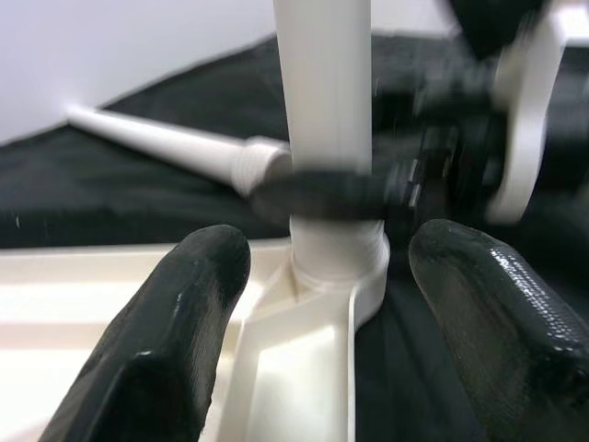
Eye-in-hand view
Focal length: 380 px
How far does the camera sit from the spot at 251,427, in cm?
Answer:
15.0
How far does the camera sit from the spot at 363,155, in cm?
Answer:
15.1
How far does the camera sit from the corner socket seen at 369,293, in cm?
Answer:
17.6
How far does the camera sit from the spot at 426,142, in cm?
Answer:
16.1
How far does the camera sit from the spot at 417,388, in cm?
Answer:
15.5
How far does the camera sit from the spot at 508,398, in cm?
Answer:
6.2
